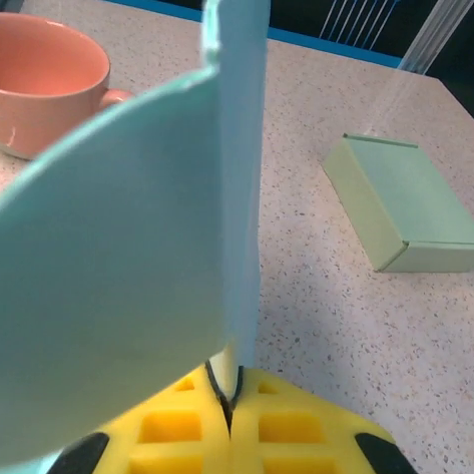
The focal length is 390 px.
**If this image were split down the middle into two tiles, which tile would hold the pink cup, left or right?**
Left

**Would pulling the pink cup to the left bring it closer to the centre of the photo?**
No

